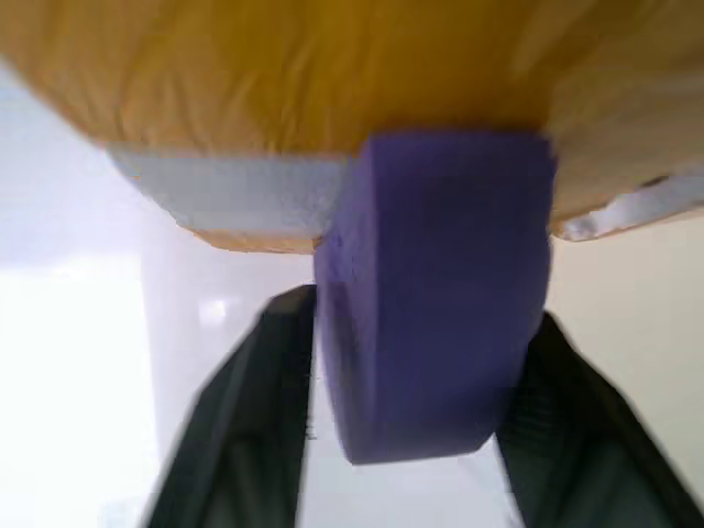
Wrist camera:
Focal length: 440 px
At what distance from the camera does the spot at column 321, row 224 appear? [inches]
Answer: 3.3
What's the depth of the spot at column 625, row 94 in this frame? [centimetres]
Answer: 5.9
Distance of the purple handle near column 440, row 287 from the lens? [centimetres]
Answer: 5.9
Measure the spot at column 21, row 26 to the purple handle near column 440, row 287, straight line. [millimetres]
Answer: 61
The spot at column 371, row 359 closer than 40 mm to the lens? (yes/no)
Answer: No.
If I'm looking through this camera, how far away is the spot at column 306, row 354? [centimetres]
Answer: 8.0
